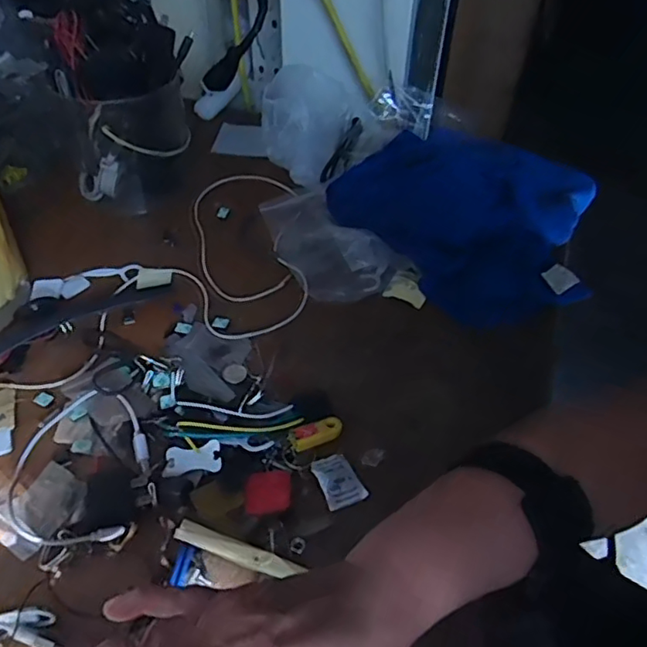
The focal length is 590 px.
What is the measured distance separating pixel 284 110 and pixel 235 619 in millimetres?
528

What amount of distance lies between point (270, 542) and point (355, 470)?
0.079 m

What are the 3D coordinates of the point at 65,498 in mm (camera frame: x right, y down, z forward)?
(-173, 117, 392)

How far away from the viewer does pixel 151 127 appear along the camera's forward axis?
566 millimetres

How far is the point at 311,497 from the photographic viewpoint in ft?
1.304

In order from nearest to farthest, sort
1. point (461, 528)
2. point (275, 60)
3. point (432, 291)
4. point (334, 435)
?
1. point (461, 528)
2. point (334, 435)
3. point (432, 291)
4. point (275, 60)

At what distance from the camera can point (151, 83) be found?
55.4cm

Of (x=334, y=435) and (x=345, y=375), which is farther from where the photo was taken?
(x=345, y=375)

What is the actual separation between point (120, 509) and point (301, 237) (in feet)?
0.998

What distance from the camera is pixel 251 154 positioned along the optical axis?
677mm

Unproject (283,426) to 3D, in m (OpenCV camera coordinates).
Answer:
(-0.029, 0.074, 0.420)

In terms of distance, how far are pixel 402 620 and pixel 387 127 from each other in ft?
1.796

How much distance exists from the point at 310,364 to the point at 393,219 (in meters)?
0.160

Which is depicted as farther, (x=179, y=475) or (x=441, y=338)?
(x=441, y=338)

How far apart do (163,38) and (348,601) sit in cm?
52.8

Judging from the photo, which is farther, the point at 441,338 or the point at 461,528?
the point at 441,338

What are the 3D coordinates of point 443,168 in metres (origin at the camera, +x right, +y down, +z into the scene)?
(0.120, -0.155, 0.588)

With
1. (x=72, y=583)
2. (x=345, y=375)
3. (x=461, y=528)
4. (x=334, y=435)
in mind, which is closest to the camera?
(x=461, y=528)

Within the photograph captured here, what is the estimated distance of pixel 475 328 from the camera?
1.648ft

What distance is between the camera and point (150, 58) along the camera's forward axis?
0.552 metres

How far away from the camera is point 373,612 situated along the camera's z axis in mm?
249

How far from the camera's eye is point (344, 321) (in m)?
0.509

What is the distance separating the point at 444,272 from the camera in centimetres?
51.5
